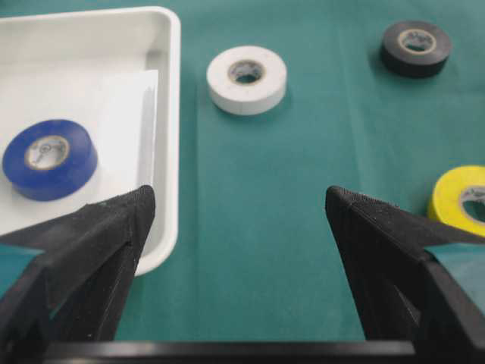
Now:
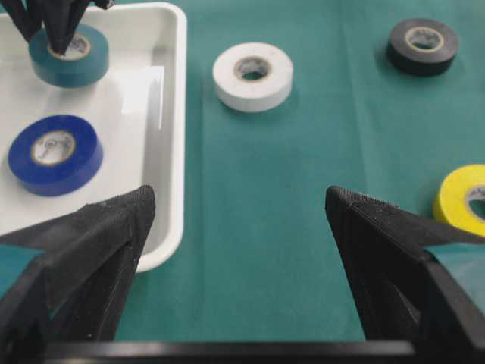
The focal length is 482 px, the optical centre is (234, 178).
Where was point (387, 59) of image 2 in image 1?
[381, 61]
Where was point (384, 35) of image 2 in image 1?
[378, 37]
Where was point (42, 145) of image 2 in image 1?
[37, 150]
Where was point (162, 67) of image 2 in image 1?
[156, 71]
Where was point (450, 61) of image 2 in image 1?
[443, 62]
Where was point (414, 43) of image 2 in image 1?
[407, 45]
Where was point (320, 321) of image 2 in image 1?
[316, 323]
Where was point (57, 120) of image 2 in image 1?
[52, 124]
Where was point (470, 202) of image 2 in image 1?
[464, 203]
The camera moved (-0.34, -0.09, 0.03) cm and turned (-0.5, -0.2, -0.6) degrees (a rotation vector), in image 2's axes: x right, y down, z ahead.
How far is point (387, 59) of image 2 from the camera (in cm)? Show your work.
Same point in image 1: (381, 61)
Lens distortion: small
Without the rotation = (381, 61) rotated by (0.5, 0.2, 0.6) degrees = (384, 58)
Disparity in x = 384 - 387 = -3 px, too small to triangulate
Depth by eye: about 48.4 cm
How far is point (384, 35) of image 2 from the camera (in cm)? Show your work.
Same point in image 1: (378, 37)
Lens distortion: small
Without the rotation = (378, 37) rotated by (0.5, 0.2, 0.6) degrees = (382, 34)
Disparity in x = 382 - 384 = -2 px, too small to triangulate
Depth by eye: about 50.4 cm
